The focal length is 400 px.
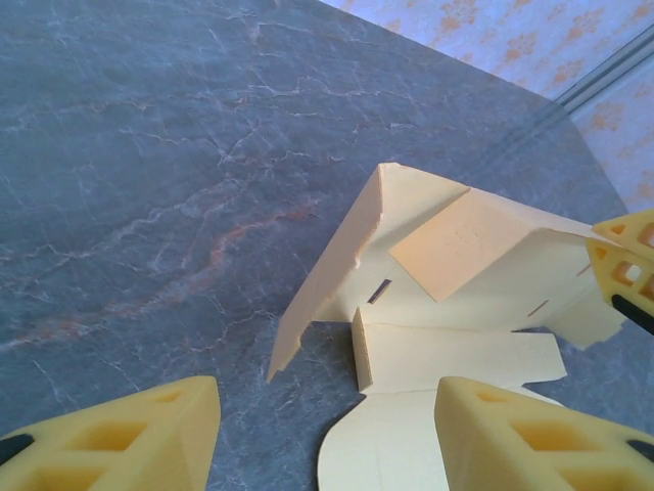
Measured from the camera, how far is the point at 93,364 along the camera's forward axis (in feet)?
0.516

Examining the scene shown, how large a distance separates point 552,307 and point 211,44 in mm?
305

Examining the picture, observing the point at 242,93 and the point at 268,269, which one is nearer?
the point at 268,269

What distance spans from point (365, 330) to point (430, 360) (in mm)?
50

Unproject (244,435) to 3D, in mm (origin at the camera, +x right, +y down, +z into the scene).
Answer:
(-34, 82, 175)

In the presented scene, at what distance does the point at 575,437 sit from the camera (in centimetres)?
6.7

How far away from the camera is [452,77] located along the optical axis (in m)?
0.484

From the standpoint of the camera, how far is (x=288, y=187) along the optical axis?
256mm

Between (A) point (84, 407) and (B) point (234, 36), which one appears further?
(B) point (234, 36)

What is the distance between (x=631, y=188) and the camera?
0.633 metres

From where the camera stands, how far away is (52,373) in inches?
5.87

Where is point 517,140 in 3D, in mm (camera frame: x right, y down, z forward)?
(244, -132, 498)

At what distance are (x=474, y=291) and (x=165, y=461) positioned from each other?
0.202m

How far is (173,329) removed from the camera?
0.179 metres

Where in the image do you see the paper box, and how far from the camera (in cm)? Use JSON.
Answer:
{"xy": [460, 308], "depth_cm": 24.4}

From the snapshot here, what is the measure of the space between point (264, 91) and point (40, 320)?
20.4cm

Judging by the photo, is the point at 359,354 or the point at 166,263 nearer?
the point at 166,263

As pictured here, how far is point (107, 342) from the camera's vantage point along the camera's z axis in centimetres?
16.3
